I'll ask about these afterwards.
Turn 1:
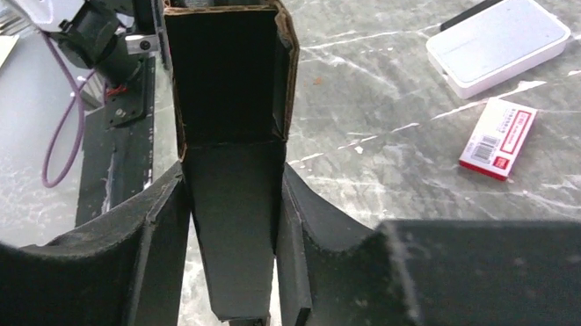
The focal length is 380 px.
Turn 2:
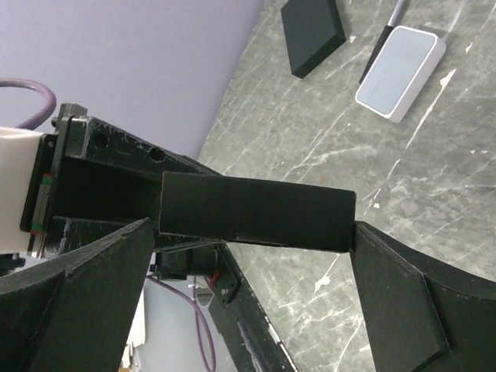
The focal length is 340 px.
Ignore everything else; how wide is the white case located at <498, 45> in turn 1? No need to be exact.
3 inches
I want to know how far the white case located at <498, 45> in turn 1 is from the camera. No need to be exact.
14 inches
